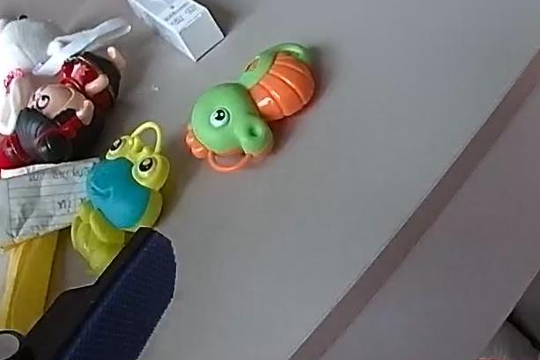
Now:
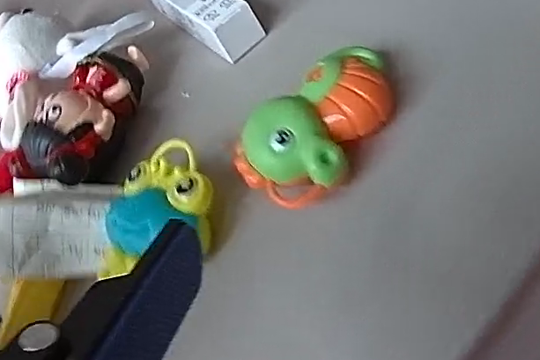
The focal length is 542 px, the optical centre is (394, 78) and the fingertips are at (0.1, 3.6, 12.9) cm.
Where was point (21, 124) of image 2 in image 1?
[15, 112]
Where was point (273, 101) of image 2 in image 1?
[217, 87]
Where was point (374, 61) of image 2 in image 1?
[302, 55]
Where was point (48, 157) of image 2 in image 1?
[37, 138]
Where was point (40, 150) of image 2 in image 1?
[30, 132]
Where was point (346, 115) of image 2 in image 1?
[273, 98]
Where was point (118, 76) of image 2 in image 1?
[98, 72]
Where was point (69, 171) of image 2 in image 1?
[54, 149]
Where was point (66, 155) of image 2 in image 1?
[52, 136]
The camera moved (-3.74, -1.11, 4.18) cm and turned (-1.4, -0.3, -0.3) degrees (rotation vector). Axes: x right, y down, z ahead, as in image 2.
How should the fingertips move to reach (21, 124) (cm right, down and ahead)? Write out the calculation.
Match in image 1: (15, 112)
Lens distortion: large, but it has little effect on this depth
With the camera's turn undone = (15, 112) rotated by (1.4, 0.3, 0.3) degrees = (20, 97)
Disparity in y = 97 - 124 = -27 px
Pixels from centre = 97 - 78 = 19 px
Depth = (focal length · move down - pixels from centre · move ahead) / disparity = (542 · (-1.11) - 19 · 4.18) / (-27) = (-601.62 - 79.42) / (-27) = -681.04 / (-27) = 25.2 cm
Right of the camera ≈ -21.1 cm
Down from the camera ≈ 2.6 cm
Offset = (right, down, depth) - fingertips = (-21.1, 2.6, 25.2) - (0.1, 3.6, 12.9) = (-21.2, -1.0, 12.3) cm
Between the fingers? no
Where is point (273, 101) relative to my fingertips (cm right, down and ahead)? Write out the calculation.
Match in image 1: (217, 87)
Lens distortion: too large to triangulate
Depth by eye ≈ 21.4 cm
Right of the camera = (x - centre x) · depth / focal length = (273 - 394) · 21.4 / 542 = -4.8 cm
Down from the camera = (y - centre y) · depth / focal length = (101 - 78) · 21.4 / 542 = 0.9 cm
Offset = (right, down, depth) - fingertips = (-4.8, 0.9, 21.4) - (0.1, 3.6, 12.9) = (-4.9, -2.7, 8.5) cm
Between the fingers? no
